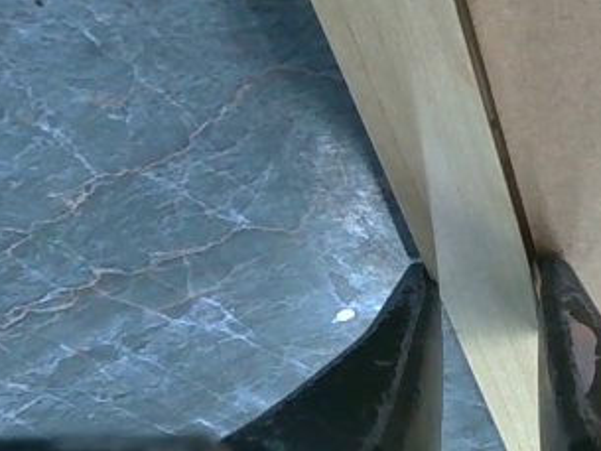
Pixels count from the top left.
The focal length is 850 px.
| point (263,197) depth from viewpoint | 14 centimeters |
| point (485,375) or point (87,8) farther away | Point (485,375) |
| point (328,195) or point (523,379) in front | Point (328,195) |
